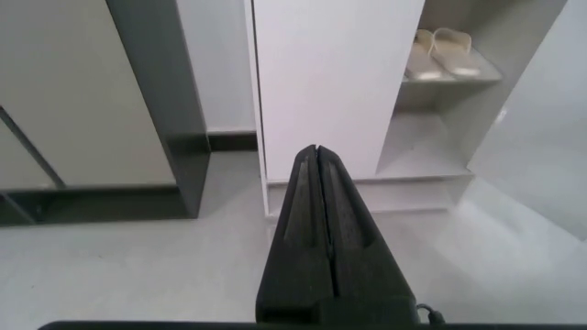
In this image, the depth of point (451, 118) is roughly 777 millimeters.
For point (428, 181) versus point (483, 284), closer to the camera is point (483, 284).
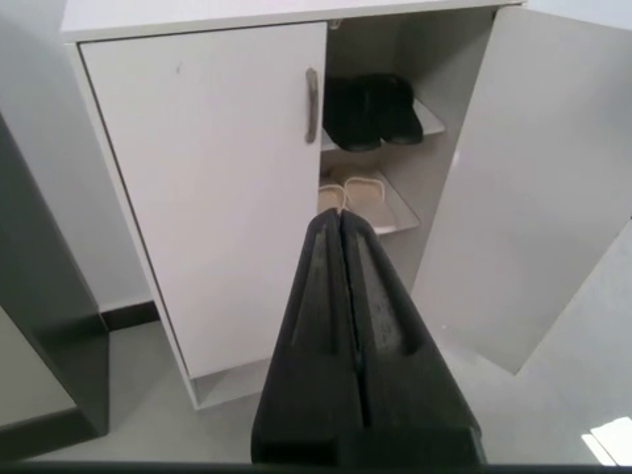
In this image, the depth of point (98, 295) is roughly 968 millimeters.
